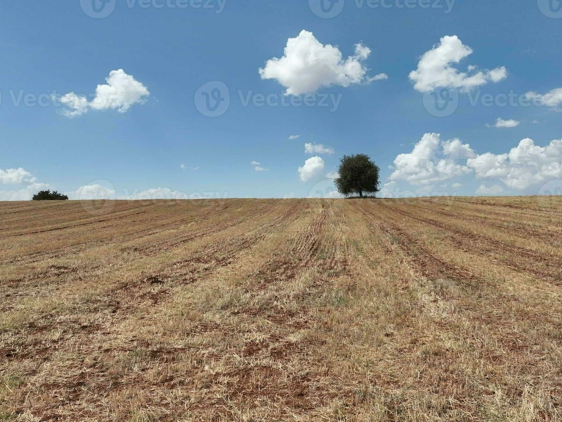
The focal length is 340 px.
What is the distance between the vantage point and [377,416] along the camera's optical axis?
379 centimetres

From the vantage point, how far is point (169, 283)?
10698mm

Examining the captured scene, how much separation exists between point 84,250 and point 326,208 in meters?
26.8

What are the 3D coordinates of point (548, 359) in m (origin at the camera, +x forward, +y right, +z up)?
(4.69, 4.05, -2.25)

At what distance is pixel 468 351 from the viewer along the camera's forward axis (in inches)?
204

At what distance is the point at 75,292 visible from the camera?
32.9ft

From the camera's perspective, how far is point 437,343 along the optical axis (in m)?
5.55

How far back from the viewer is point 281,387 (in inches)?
183

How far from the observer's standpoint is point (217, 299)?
8.82 metres

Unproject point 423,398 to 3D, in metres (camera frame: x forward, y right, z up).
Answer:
(4.05, 1.77, -2.33)

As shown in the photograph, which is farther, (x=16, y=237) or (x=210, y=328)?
(x=16, y=237)

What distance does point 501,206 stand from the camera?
103 ft

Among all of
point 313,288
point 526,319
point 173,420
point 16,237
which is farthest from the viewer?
point 16,237

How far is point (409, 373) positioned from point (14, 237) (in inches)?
953

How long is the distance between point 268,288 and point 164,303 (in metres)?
2.67

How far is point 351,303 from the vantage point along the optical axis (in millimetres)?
8014

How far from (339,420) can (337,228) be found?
1873 centimetres

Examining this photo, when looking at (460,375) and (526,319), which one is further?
(526,319)

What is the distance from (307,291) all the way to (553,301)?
5994 millimetres

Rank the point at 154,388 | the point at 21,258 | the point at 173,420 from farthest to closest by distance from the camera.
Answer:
the point at 21,258 → the point at 154,388 → the point at 173,420

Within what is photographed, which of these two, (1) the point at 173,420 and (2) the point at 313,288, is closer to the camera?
(1) the point at 173,420

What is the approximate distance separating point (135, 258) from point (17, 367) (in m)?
9.13

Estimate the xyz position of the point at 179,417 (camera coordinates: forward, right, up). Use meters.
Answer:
(4.13, -1.14, -2.38)
